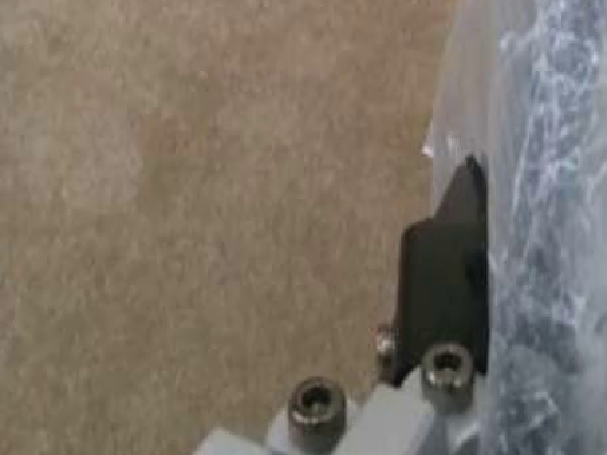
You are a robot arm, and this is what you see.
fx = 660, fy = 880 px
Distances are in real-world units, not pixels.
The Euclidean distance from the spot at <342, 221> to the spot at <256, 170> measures 0.068 m.
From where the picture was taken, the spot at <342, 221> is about 0.453 m away.
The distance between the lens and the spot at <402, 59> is 0.514 m.
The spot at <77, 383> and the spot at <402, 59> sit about 0.286 m from each other.
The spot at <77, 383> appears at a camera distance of 0.414 m.
